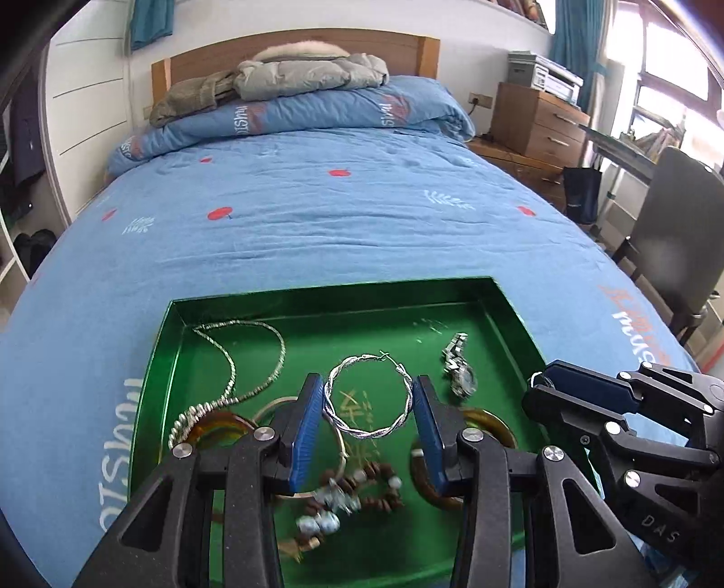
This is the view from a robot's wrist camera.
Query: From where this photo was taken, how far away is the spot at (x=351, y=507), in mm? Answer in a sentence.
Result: The spot at (x=351, y=507) sits 129 mm from the camera.
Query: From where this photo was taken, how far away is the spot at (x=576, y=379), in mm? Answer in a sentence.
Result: The spot at (x=576, y=379) sits 113 mm from the camera.
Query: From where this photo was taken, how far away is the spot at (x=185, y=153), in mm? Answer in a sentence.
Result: The spot at (x=185, y=153) sits 699 mm from the camera.
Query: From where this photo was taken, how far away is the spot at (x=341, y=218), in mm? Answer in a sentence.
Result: The spot at (x=341, y=218) sits 373 mm from the camera.
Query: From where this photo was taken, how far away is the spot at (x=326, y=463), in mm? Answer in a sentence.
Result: The spot at (x=326, y=463) sits 156 mm from the camera.
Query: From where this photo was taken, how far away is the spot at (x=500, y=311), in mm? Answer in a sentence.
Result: The spot at (x=500, y=311) sits 236 mm from the camera.
